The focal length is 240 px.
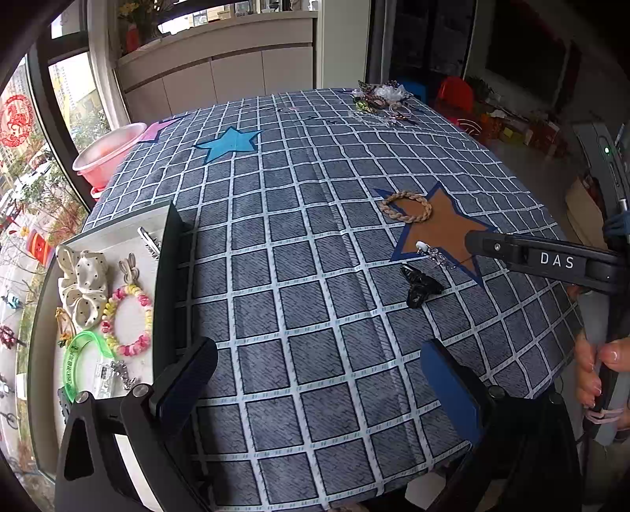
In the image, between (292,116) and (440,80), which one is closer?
(292,116)

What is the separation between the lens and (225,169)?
294 millimetres

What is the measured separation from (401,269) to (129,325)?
0.823ft

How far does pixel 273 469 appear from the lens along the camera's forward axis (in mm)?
120

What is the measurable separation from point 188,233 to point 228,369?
15.1cm

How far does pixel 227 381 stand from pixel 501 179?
492mm

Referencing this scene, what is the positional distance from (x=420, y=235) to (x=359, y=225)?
65 mm

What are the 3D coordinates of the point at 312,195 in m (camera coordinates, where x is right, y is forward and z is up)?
(-0.006, 0.259, 0.081)

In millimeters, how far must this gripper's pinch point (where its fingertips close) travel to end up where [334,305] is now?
61

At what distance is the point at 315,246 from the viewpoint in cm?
22.2

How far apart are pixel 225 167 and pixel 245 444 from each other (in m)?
0.318

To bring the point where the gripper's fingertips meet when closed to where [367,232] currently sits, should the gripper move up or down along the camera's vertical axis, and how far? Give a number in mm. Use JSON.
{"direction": "up", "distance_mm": 71}

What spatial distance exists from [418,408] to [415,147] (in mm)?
373

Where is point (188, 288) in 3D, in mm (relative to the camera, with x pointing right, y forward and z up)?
(-116, 196, -17)

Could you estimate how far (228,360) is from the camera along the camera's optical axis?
0.162m

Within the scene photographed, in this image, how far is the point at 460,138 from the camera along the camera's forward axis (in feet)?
1.308

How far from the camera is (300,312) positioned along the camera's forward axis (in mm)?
187

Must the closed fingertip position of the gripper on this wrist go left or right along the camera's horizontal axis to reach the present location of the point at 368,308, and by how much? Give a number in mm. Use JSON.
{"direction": "right", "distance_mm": 41}

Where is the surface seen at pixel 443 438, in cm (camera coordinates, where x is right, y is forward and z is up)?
(9.2, 12.9, -12.4)

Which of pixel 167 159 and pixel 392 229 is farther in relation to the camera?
pixel 167 159

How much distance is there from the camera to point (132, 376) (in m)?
0.142

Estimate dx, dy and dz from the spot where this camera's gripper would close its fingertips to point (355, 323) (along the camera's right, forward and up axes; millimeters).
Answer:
(29, 50, -6)

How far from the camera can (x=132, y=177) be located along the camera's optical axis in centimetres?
30.8

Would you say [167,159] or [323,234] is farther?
[167,159]

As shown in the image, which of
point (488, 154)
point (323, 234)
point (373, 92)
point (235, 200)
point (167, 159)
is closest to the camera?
point (323, 234)

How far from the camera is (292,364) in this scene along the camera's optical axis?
0.163 meters

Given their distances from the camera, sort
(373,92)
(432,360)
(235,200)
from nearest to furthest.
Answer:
(432,360) → (235,200) → (373,92)
